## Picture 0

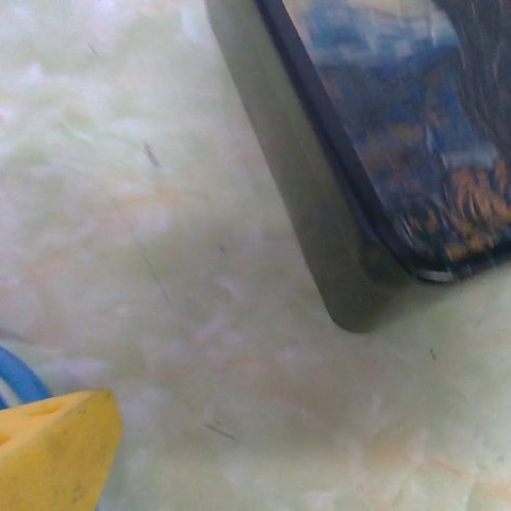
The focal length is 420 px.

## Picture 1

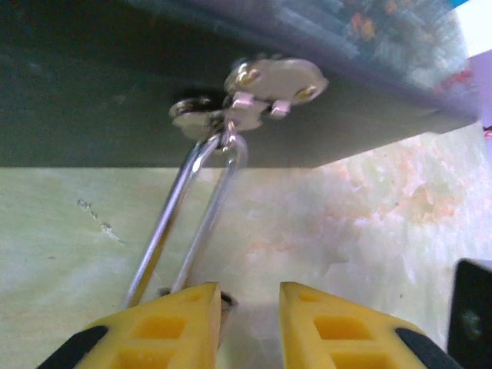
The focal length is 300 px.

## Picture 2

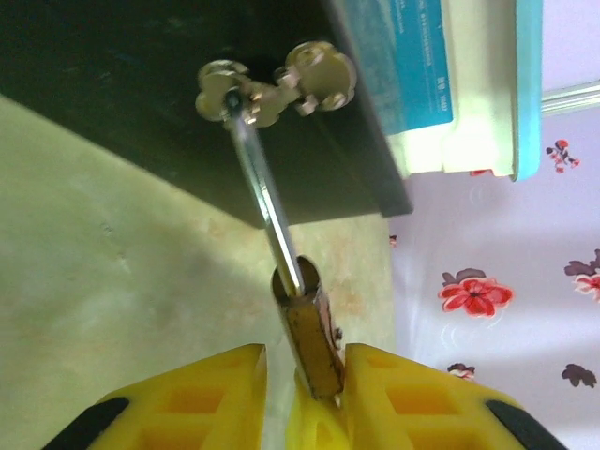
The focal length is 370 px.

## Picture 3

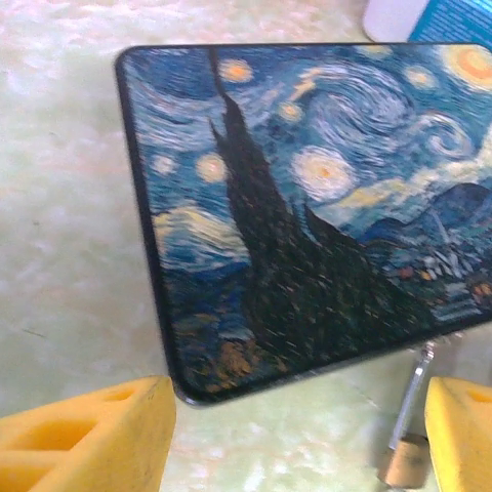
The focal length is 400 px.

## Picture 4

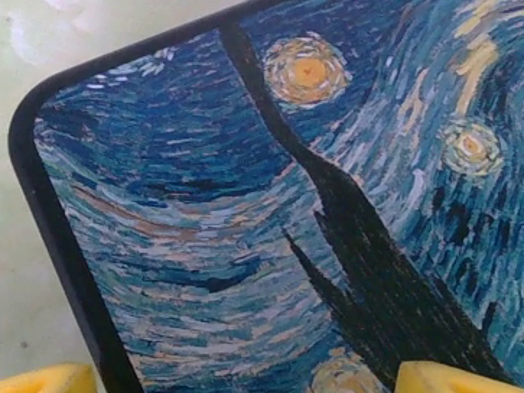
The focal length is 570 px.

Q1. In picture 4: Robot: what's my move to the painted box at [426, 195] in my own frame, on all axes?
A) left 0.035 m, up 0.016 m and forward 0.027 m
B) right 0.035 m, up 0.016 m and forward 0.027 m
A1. B

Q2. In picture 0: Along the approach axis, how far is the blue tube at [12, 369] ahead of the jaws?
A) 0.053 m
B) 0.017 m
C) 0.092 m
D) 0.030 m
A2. D

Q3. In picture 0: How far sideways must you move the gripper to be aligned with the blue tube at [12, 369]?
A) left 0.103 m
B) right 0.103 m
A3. A

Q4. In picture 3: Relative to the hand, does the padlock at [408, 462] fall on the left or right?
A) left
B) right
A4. B

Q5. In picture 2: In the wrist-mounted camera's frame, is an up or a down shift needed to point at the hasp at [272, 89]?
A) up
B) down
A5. A

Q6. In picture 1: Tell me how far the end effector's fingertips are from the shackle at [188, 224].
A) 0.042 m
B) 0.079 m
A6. A

